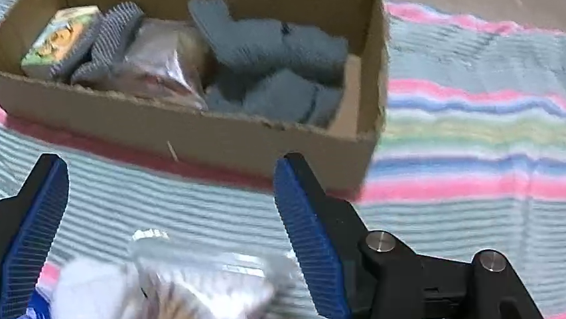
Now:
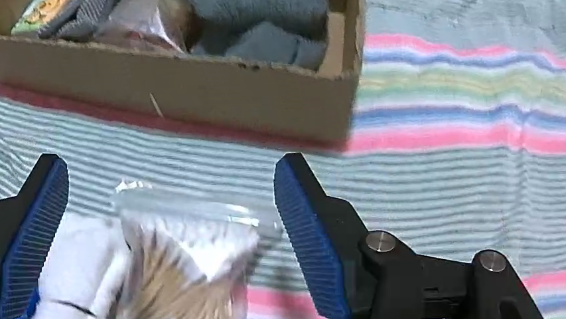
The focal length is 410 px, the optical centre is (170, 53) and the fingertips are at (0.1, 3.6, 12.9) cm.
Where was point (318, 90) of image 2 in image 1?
[340, 149]
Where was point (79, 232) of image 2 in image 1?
[95, 279]
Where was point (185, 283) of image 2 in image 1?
out of view
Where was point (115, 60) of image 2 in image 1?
[134, 110]
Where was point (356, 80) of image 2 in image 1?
[377, 140]
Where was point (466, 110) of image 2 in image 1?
[477, 160]
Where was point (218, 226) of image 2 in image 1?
[234, 278]
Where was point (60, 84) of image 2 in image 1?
[73, 123]
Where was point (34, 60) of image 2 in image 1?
[47, 100]
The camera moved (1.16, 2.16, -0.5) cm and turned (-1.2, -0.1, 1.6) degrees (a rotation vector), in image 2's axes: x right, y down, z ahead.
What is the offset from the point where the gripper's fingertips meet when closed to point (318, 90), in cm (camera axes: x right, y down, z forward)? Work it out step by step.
In image 1: (340, 149)
Lens distortion: too large to triangulate
Depth ~ 18.3 cm
Right of the camera ~ 6.9 cm
Down from the camera ~ 1.7 cm
From the fingertips = (right, down, depth) - fingertips = (6.9, 1.7, 18.3) - (0.1, 3.6, 12.9) = (6.8, -1.9, 5.4) cm
Between the fingers? no
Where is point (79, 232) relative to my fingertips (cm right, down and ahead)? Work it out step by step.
In image 1: (95, 279)
Lens distortion: too large to triangulate
Depth ~ 19.5 cm
Right of the camera ~ -4.8 cm
Down from the camera ~ 9.3 cm
From the fingertips = (right, down, depth) - fingertips = (-4.8, 9.3, 19.5) - (0.1, 3.6, 12.9) = (-4.9, 5.7, 6.6) cm
Between the fingers? no
